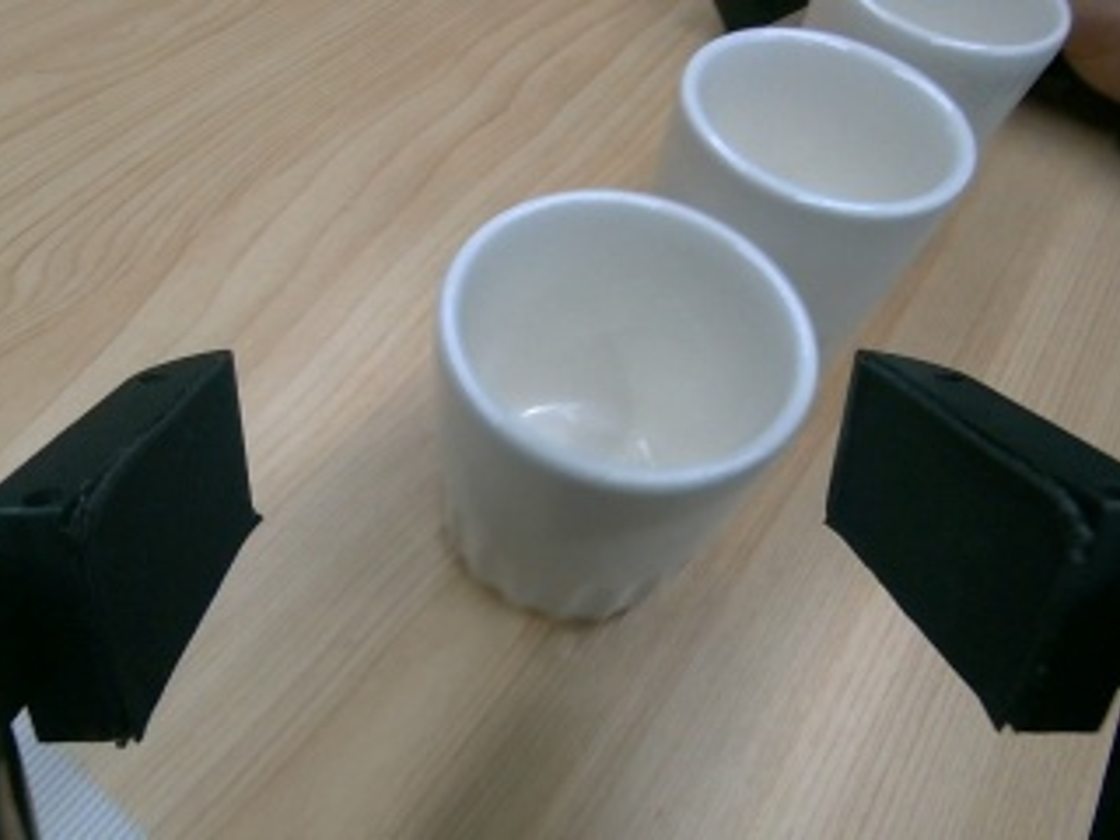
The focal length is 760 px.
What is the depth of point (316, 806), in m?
0.14
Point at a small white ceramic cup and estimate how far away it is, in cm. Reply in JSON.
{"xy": [820, 148], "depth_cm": 18.8}
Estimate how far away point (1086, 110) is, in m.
0.29
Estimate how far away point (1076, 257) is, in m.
0.25
